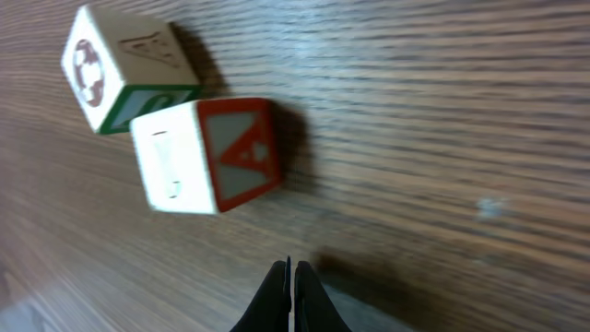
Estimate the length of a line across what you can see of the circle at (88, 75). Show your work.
Real size ~ 2.1 cm
Opposite edges: (85, 40), (92, 106)
Size in pixels = sqrt((92 - 85)**2 + (106 - 40)**2) = 66 px
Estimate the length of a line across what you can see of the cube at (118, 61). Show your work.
Real size ~ 3.9 cm
Opposite edges: (71, 85), (173, 35)
Size in pixels = sqrt((173 - 71)**2 + (85 - 35)**2) = 114 px
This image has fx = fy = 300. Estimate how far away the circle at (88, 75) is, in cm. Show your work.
Distance from the camera = focal length * real size / size in pixels = 300 * 2.1 / 66 = 9.5 cm
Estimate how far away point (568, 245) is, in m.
0.062
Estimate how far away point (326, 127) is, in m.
0.087
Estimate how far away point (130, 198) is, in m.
0.161
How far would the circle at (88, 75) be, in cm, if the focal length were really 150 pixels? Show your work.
Distance from the camera = focal length * real size / size in pixels = 150 * 2.1 / 66 = 4.8 cm
